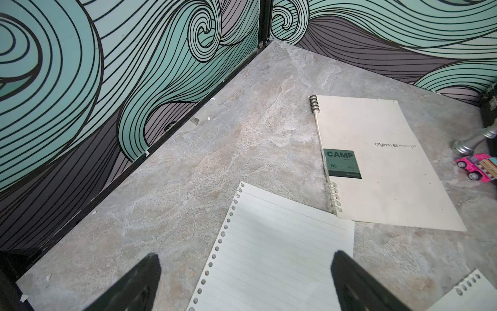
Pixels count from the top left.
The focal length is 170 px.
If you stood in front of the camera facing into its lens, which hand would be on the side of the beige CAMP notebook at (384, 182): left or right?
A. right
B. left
B

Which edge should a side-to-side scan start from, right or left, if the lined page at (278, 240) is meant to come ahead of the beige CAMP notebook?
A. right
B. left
B

